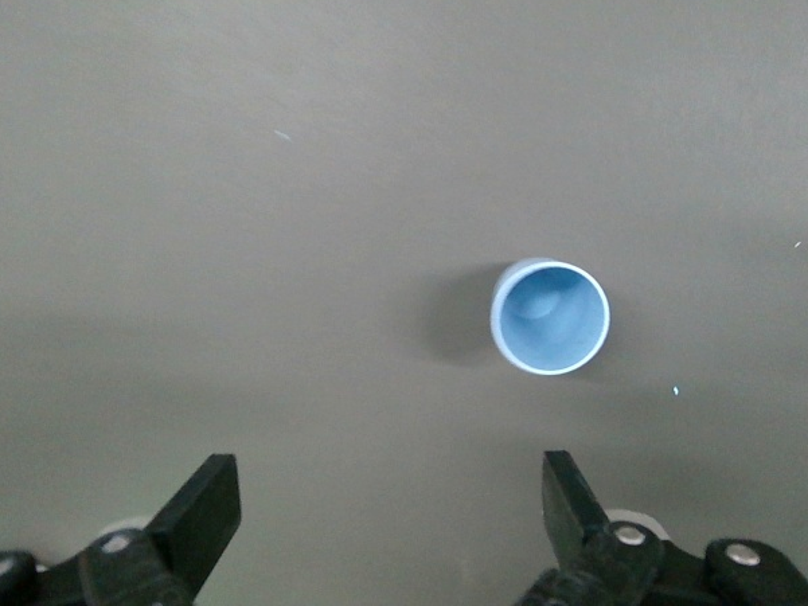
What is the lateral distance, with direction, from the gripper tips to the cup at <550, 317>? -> 11.6 centimeters right to line up with the cup at <550, 317>.
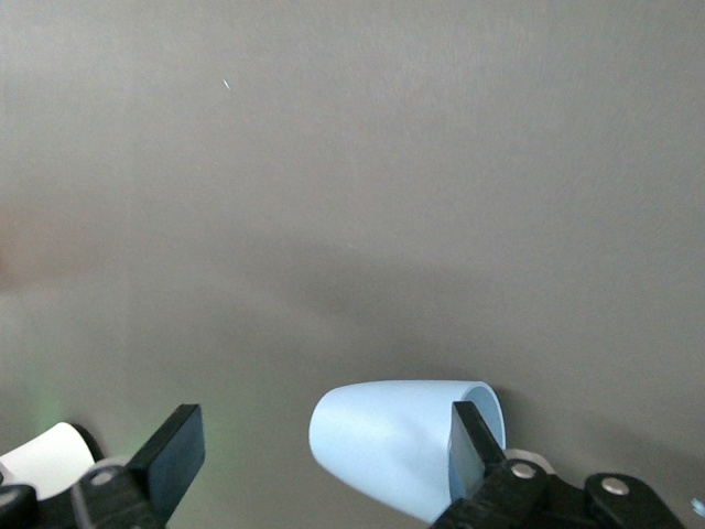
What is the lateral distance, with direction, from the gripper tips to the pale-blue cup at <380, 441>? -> 2.3 centimeters right to line up with the pale-blue cup at <380, 441>.
